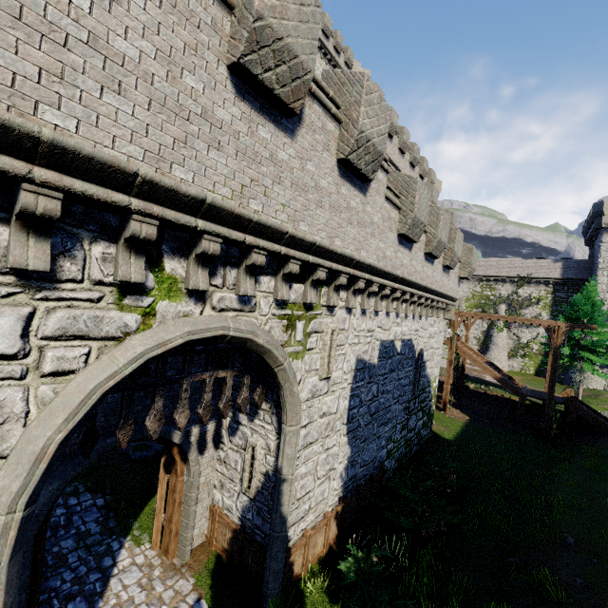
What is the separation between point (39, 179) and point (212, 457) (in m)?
7.99

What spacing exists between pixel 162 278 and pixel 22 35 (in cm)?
270

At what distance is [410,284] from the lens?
11609 mm

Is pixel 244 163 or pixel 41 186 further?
pixel 244 163

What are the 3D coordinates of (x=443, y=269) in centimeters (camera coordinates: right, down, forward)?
(683, -170, 1491)

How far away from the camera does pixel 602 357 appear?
24.3 meters

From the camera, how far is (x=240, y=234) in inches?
195

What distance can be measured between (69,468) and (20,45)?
21.4ft

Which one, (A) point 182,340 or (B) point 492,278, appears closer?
(A) point 182,340

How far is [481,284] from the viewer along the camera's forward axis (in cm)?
4709

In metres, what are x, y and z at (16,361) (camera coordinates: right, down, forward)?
(-3.10, 0.62, 3.28)

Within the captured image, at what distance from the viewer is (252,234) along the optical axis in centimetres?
520

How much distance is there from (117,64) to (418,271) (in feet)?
36.0

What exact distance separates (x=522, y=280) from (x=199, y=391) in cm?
4950

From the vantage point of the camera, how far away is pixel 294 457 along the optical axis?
706 cm

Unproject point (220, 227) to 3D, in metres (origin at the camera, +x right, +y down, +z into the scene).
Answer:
(-1.27, -1.17, 4.66)

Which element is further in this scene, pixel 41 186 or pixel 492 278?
pixel 492 278

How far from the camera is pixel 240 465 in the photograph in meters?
8.20

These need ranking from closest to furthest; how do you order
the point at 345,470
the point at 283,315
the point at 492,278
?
the point at 283,315
the point at 345,470
the point at 492,278

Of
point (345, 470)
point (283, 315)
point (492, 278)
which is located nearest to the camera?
point (283, 315)

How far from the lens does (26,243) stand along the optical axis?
314cm

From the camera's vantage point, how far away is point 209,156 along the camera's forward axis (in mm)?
4281

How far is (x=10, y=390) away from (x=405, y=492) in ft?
36.6
